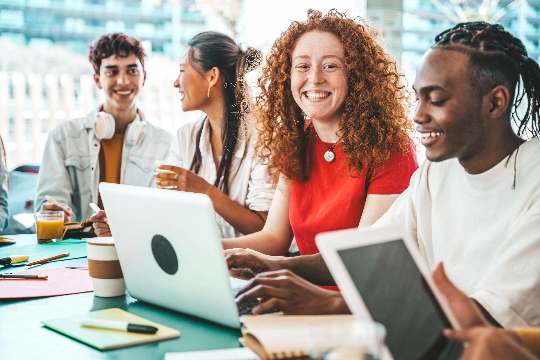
- closer one (the glass of orange juice @ (49, 226), the takeaway coffee cup @ (105, 267)): takeaway coffee cup
- est. length of the silver laptop @ (170, 250) (cm): 33
- the white headphones @ (110, 126) width, estimated (cm): 18
- the takeaway coffee cup @ (105, 267) end-to-end length (cm): 11
